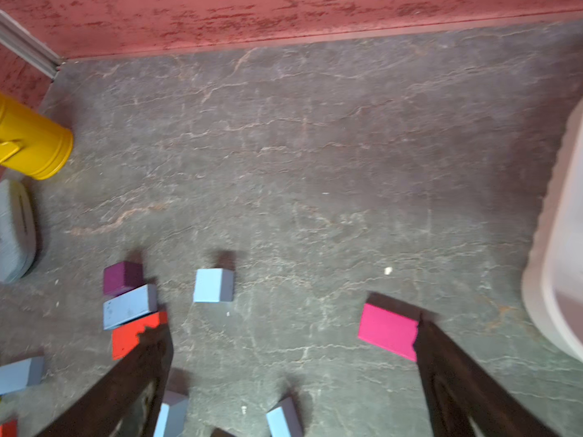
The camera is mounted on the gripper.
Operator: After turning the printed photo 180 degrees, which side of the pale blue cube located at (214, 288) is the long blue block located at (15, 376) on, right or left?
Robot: right
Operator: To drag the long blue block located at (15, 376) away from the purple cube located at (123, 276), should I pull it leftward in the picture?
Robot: yes
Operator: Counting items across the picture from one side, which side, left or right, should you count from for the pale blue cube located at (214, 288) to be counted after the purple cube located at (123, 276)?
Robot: left
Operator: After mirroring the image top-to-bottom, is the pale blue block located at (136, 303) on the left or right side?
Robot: left
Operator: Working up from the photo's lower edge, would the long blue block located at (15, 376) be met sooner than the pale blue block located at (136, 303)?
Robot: yes
